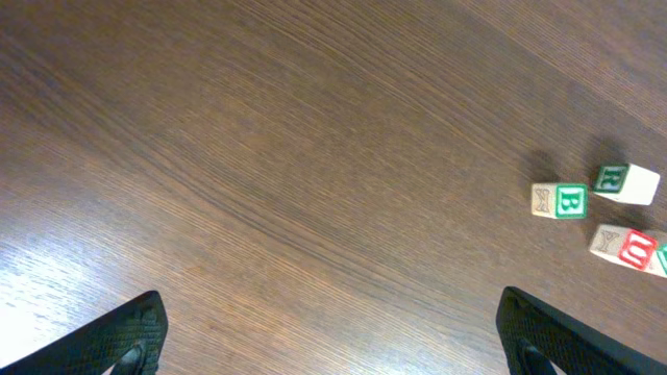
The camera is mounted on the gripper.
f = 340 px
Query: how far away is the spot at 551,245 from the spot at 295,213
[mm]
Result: Around 252 millimetres.
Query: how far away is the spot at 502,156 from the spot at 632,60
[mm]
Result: Around 162 millimetres.
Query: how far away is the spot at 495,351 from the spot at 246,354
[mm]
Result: Around 239 millimetres.
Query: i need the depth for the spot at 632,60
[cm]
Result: Around 32.8 centimetres.
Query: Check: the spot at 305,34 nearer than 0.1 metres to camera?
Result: No.
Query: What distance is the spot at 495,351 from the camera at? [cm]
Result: Around 32.9 centimetres.
